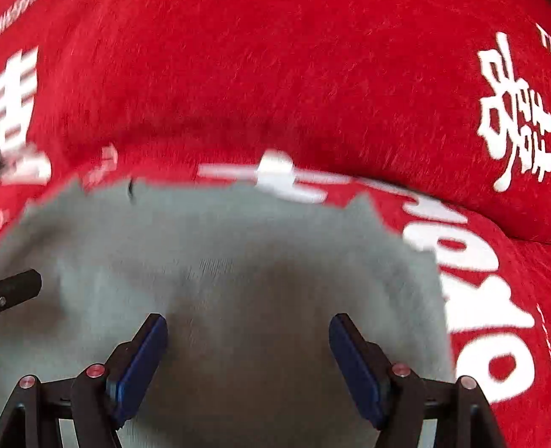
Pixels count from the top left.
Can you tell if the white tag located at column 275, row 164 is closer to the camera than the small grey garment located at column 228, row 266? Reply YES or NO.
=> NO.
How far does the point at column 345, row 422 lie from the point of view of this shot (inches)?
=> 4.0 inches.
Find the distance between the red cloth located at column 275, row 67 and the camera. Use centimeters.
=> 21.8 centimeters.
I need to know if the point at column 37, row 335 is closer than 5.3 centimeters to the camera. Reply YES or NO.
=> NO.
